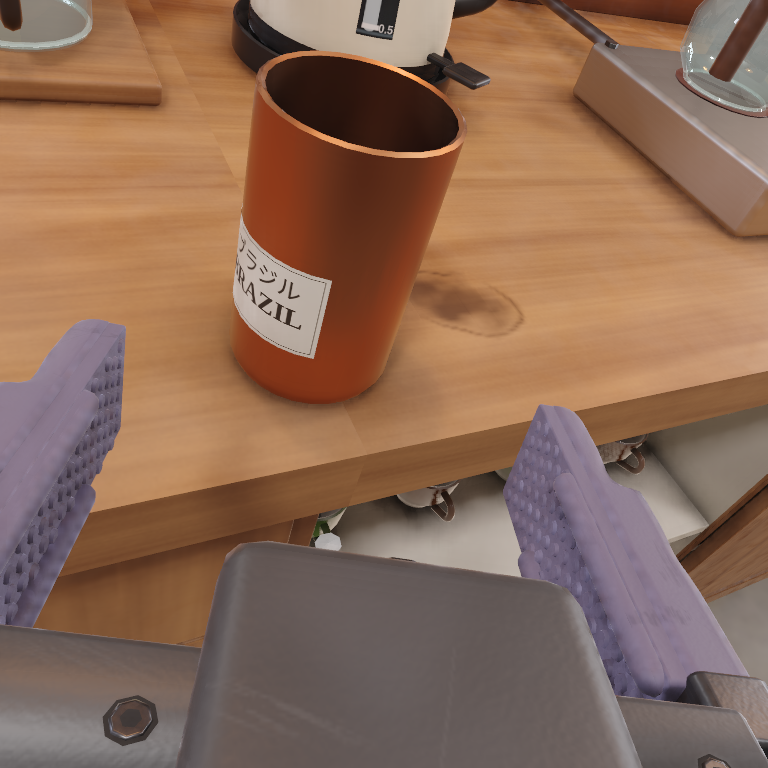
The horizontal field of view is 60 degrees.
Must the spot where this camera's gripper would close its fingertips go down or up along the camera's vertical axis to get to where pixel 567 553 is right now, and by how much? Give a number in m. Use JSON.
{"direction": "down", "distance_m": 0.026}

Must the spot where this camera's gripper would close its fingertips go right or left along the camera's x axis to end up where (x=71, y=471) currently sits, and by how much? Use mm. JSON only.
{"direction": "left", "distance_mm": 44}

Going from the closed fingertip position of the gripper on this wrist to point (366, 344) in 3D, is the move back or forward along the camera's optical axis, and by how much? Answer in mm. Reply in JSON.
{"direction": "forward", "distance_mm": 111}

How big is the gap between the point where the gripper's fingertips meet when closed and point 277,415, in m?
0.127

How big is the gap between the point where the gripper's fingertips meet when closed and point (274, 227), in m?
0.099

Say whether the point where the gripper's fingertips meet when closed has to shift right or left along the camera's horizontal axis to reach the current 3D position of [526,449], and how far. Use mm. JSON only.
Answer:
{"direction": "right", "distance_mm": 47}

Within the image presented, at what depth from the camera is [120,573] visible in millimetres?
324

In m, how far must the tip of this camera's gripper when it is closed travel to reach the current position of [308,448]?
0.118

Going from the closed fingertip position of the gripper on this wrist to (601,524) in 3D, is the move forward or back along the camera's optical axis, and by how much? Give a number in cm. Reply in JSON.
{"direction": "back", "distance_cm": 3.5}

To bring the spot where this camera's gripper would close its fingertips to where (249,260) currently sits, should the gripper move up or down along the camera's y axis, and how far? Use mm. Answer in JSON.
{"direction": "up", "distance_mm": 54}

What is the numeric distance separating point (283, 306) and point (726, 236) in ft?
1.313

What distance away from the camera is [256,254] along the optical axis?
0.803 feet

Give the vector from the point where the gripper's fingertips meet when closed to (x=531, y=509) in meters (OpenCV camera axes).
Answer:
(0.046, 0.021, -0.006)

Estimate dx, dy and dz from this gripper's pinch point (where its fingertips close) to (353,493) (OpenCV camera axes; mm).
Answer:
(-1, 42, 141)

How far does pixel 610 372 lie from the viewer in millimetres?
355

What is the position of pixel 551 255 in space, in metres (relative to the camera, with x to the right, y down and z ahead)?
(0.107, -0.082, 0.423)

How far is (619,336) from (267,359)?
213 mm

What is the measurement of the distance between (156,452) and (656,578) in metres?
0.195

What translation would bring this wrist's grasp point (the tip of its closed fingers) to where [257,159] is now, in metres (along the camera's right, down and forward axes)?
(-0.030, -0.083, 0.067)

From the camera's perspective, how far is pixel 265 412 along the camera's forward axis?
27.9 centimetres
